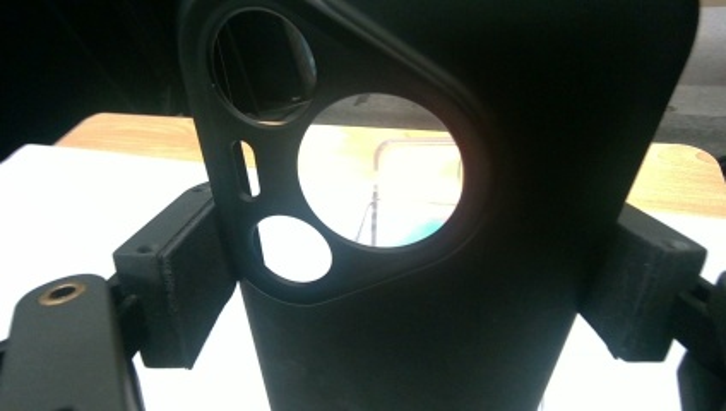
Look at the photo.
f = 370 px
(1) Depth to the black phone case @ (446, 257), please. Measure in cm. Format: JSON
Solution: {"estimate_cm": 8.0}
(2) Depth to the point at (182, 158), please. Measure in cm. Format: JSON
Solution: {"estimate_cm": 45.8}
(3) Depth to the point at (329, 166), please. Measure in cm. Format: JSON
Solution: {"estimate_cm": 40.1}
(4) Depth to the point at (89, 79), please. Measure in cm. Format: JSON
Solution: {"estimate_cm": 123.1}
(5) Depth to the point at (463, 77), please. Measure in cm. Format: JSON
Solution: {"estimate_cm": 6.5}
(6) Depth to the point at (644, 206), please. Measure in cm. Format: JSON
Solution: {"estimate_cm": 31.0}
